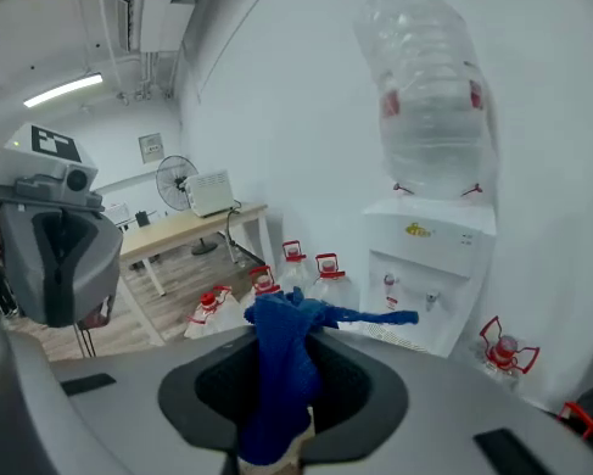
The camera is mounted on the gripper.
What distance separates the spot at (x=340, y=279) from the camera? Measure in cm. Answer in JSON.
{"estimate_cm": 83.5}
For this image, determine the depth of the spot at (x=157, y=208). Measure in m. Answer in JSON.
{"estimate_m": 3.276}
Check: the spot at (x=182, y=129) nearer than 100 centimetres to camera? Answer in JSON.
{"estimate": false}
